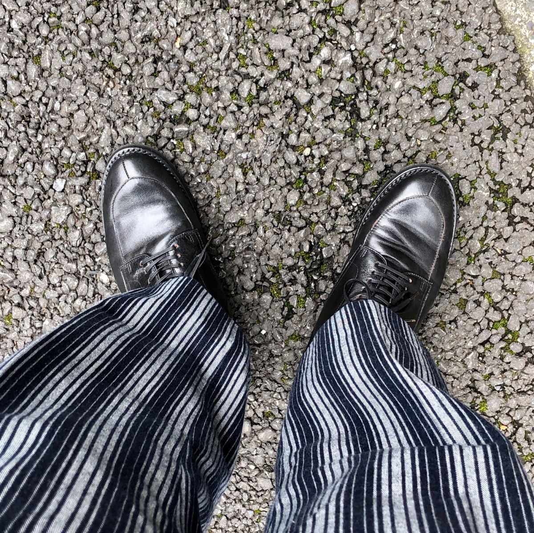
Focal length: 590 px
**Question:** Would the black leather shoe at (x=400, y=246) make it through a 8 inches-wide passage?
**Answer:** yes

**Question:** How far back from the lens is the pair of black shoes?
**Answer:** 26.6 inches

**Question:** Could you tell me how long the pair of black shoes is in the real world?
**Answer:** 15.6 inches

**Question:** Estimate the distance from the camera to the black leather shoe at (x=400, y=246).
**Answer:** 27.3 inches

